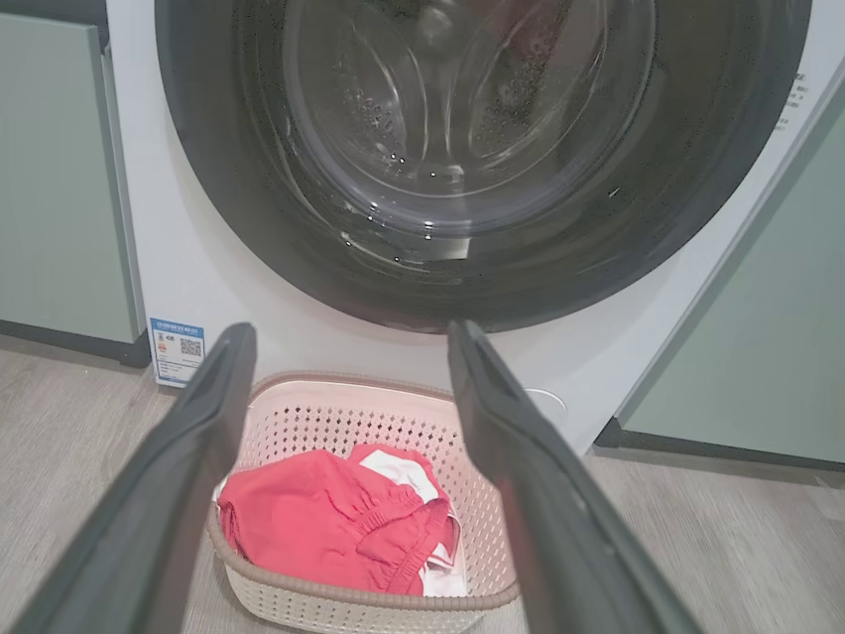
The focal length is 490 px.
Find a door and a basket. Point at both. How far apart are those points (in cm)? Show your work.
Door: at (725, 133), depth ≈ 38.2 cm
Basket: at (367, 609), depth ≈ 41.1 cm
Difference across the image ≈ 49.3 cm
Depth difference = 41.1 - 38.2 = 2.9 cm
Distance = sqrt(difference across the image^2 + depth difference^2) = sqrt(49.3^2 + 2.9^2) = 49.4 cm
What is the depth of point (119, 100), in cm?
44.7
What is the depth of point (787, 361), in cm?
57.3
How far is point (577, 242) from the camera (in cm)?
45.3
